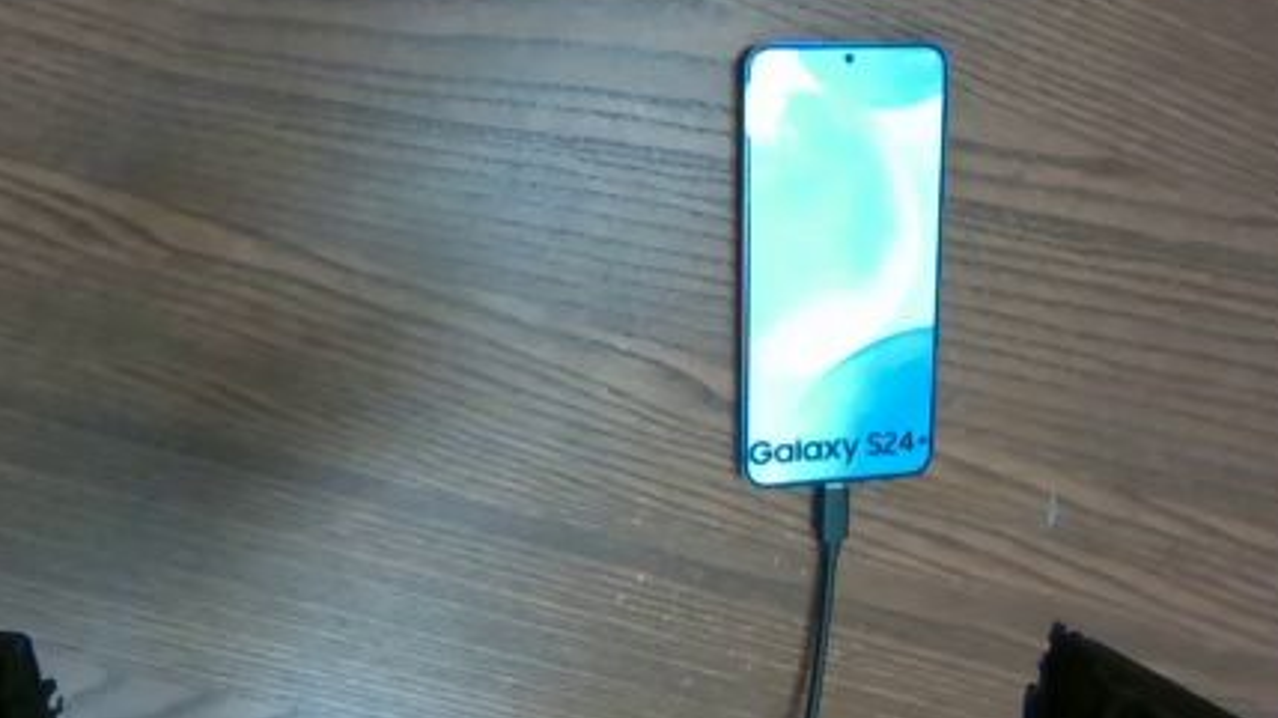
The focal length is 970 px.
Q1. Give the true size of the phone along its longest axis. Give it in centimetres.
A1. 15.6

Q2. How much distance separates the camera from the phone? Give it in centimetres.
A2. 33.5

